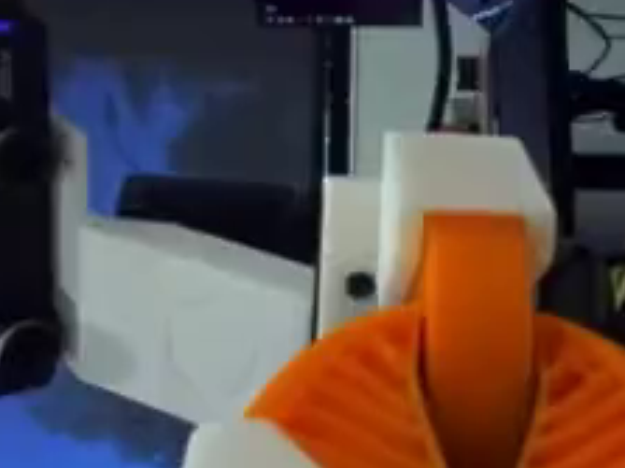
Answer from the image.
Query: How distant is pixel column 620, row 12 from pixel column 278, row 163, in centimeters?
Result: Somewhere around 92.8 centimeters.
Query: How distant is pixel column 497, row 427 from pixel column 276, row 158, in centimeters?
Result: Somewhere around 251.9 centimeters.
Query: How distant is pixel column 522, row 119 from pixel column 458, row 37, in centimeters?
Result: Somewhere around 183.4 centimeters.
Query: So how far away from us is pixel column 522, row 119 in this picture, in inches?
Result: Somewhere near 39.4 inches.
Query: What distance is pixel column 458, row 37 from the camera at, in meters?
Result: It's roughly 2.776 meters from the lens.
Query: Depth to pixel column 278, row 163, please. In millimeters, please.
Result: Pixel column 278, row 163 sits about 2665 millimeters away.
